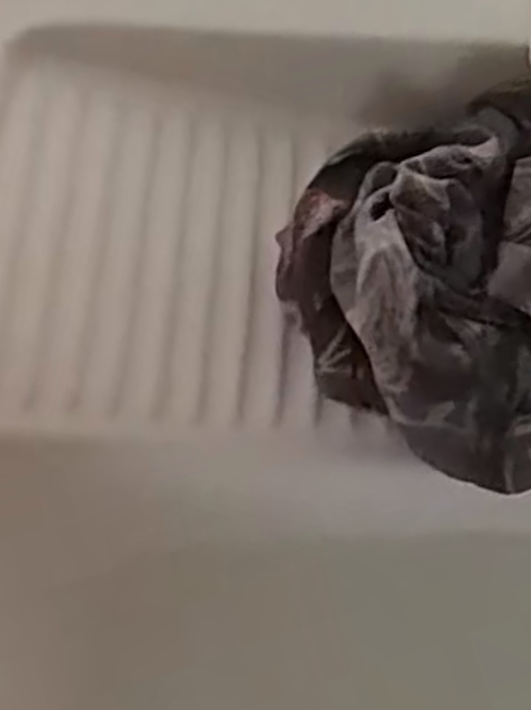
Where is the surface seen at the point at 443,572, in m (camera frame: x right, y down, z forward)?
(0.095, 0.114, 0.520)

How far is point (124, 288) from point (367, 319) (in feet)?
0.408

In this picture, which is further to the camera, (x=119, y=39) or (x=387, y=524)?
(x=387, y=524)

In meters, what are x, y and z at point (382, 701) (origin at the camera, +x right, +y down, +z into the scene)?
(0.062, 0.174, 0.512)

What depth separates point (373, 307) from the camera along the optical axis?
405mm

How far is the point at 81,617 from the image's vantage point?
502mm

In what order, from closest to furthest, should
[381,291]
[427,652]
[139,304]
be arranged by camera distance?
[381,291], [139,304], [427,652]

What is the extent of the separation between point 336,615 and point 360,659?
24 millimetres

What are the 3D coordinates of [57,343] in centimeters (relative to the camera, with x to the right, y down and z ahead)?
(-9.3, -0.7, 44.5)

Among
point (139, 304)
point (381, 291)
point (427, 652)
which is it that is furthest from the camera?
point (427, 652)

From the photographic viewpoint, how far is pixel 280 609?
517 millimetres

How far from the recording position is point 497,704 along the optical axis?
0.507 m

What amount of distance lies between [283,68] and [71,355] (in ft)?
0.573

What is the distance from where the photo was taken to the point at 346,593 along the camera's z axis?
52.0 cm

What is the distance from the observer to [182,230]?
0.473 metres

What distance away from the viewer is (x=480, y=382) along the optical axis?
1.385ft

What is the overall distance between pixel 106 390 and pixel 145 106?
0.145 metres

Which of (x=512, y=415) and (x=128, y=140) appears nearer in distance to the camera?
(x=512, y=415)

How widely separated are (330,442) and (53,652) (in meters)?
0.169

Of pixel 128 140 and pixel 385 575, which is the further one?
pixel 385 575

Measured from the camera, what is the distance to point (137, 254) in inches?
18.33

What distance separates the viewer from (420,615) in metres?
0.520

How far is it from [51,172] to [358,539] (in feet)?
0.810
